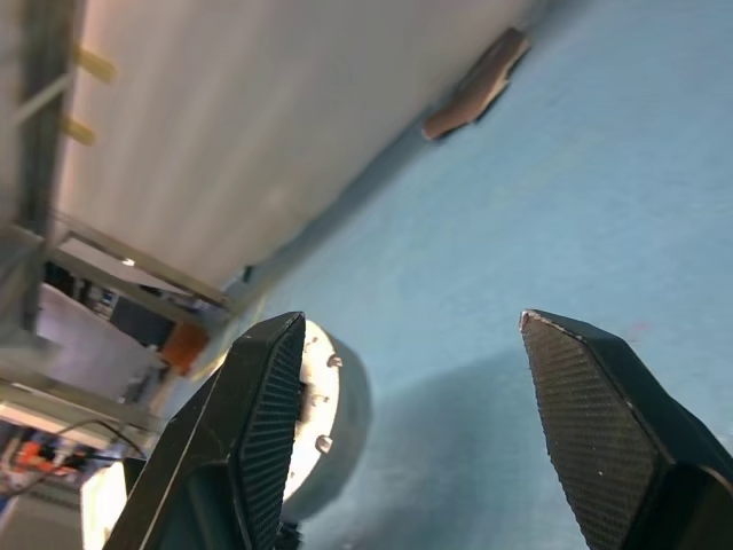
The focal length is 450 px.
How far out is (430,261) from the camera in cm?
39.1

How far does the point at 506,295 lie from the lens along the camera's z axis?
0.936 ft

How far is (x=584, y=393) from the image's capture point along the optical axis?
0.249 feet

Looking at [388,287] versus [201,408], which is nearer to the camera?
[201,408]

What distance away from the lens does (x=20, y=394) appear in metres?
0.820

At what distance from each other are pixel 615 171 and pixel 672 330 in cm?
11.6

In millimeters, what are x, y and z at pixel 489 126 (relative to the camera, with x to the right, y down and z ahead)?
(123, -140, 425)

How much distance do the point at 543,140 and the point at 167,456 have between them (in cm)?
35.5

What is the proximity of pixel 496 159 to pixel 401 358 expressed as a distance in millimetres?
188

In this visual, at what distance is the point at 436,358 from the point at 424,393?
0.085 ft

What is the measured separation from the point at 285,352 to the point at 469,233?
11.81 inches

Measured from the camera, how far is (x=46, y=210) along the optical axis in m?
0.838

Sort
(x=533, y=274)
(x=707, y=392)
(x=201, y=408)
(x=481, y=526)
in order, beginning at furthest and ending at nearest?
(x=533, y=274), (x=481, y=526), (x=707, y=392), (x=201, y=408)

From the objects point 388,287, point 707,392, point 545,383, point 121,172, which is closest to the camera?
point 545,383

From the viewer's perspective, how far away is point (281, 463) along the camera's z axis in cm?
8.0

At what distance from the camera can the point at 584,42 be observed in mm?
365

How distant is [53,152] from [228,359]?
0.846 meters

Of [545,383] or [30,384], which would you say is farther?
[30,384]

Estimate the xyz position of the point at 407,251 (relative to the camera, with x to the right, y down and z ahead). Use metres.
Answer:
(0.046, -0.023, 0.440)

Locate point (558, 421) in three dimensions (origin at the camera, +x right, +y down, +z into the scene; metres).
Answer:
(0.038, 0.028, 0.086)

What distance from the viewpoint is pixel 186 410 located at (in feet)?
0.220

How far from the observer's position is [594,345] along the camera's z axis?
0.076 meters

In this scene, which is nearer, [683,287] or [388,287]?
[683,287]
